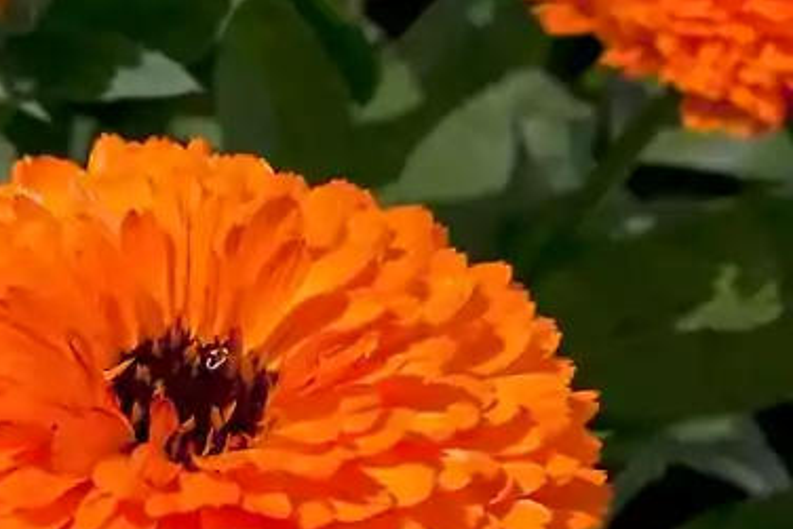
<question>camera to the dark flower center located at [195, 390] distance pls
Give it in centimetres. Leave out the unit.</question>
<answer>23.9</answer>
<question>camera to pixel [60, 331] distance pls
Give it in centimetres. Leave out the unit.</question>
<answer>23.0</answer>
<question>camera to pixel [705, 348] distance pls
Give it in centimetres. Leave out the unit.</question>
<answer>32.6</answer>
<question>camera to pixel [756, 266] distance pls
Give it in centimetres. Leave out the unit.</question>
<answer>33.2</answer>
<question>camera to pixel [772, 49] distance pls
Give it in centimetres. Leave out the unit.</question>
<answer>28.3</answer>
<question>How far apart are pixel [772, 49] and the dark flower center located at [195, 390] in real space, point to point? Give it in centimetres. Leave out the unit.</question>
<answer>8.0</answer>
